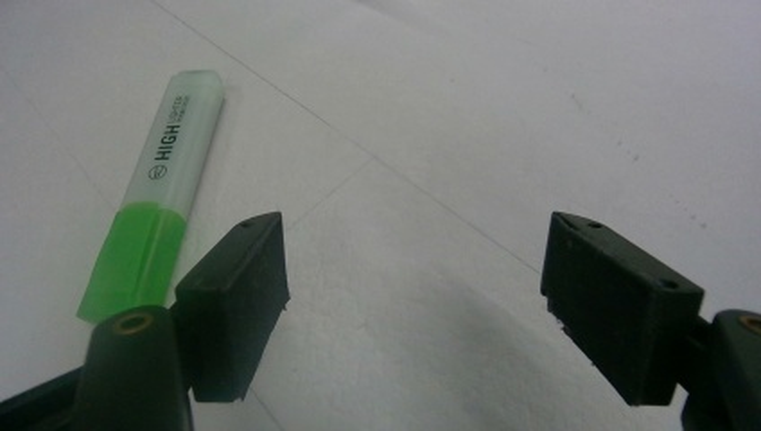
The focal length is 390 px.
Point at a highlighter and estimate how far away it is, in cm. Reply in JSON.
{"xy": [130, 279], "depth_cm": 12.8}
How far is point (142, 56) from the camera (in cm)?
21.7
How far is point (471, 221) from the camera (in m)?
0.150
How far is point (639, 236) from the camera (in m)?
0.143
